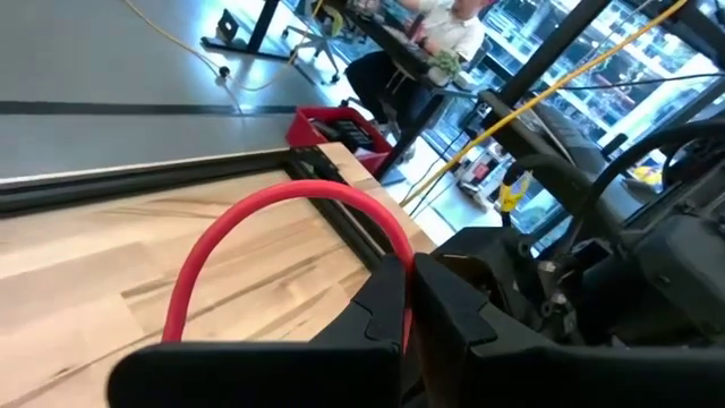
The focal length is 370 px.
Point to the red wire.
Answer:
[407,255]

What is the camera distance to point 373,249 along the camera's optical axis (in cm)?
50.1

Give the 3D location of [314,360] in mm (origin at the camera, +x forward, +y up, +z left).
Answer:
(34, -14, 5)

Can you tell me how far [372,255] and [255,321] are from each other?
0.19 meters

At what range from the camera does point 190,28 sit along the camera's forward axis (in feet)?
8.27

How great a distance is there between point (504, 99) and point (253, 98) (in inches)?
74.22

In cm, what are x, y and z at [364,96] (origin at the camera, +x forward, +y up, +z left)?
(253.1, 76.5, 1.2)

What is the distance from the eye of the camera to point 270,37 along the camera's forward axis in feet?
10.11

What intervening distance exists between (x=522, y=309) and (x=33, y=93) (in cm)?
192.4

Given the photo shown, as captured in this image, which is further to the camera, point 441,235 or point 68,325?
point 441,235

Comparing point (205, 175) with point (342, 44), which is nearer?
point (205, 175)

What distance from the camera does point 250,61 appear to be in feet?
8.79

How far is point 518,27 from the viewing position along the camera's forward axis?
113.38 inches

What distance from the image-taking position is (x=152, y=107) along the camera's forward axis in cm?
175.8

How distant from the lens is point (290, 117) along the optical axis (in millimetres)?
2423

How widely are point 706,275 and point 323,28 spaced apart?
3454 mm

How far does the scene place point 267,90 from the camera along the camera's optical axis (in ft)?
8.26

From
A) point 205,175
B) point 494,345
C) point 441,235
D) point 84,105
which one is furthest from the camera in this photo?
point 441,235
